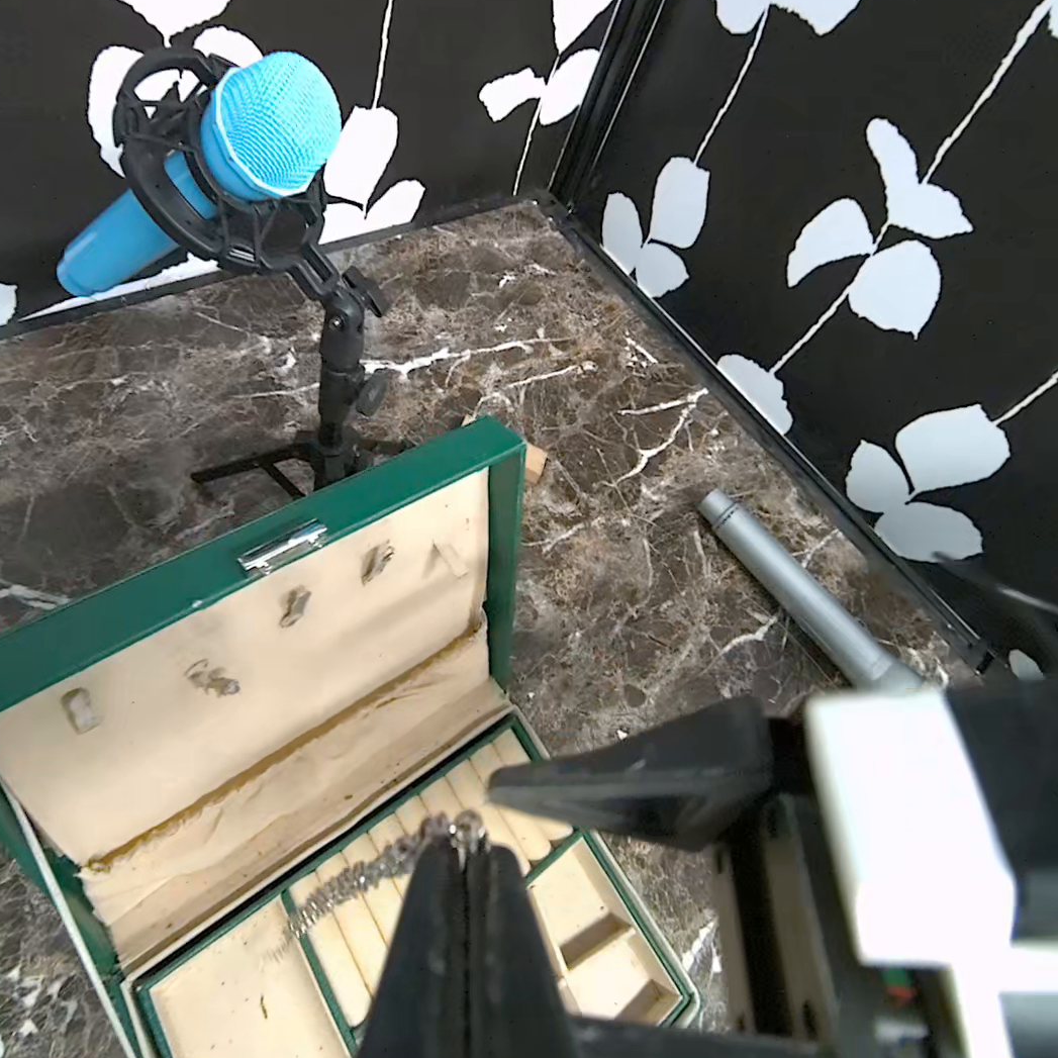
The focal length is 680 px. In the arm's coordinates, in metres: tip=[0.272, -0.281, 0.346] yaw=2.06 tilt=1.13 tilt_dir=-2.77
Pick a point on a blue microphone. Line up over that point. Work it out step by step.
Blue microphone: pixel (273, 120)
Going straight down, the gripper lands at: (311, 991)
Error right in the picture ≈ -0.069 m
Error up in the picture ≈ 0.254 m
Picture right, in the arm's axes = (cos(yaw), sin(yaw)) = (cos(2.06), sin(2.06)) = (-0.470, 0.883)
Picture up, in the arm's axes = (-sin(yaw), cos(yaw)) = (-0.883, -0.470)
Move = error right × picture right + error up × picture up = -0.069 × (-0.470, 0.883) + 0.254 × (-0.883, -0.470) = (-0.192, -0.180) m
New position = tip + move = (0.272, -0.281) + (-0.192, -0.180) = (0.080, -0.461) m
Distance to move = √((-0.192)² + (-0.180)²) = 0.263 m
Lined up before moving (within 0.02 m)? 0.263 ≥ 0.02, so no
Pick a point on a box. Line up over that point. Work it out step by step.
Box: pixel (218, 727)
Going straight down, the gripper lands at: (311, 991)
Error right in the picture ≈ -0.058 m
Error up in the picture ≈ 0.085 m
Picture right, in the arm's axes = (cos(yaw), sin(yaw)) = (cos(2.06), sin(2.06)) = (-0.470, 0.883)
Picture up, in the arm's axes = (-sin(yaw), cos(yaw)) = (-0.883, -0.470)
Move = error right × picture right + error up × picture up = -0.058 × (-0.470, 0.883) + 0.085 × (-0.883, -0.470) = (-0.048, -0.091) m
New position = tip + move = (0.272, -0.281) + (-0.048, -0.091) = (0.224, -0.372) m
Distance to move = √((-0.048)² + (-0.091)²) = 0.103 m
Lined up before moving (within 0.02 m)? 0.103 ≥ 0.02, so no
